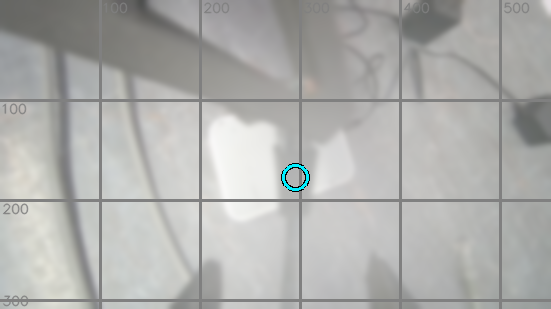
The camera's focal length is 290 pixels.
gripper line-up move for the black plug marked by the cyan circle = right: 0.1 in; up: 1.2 in
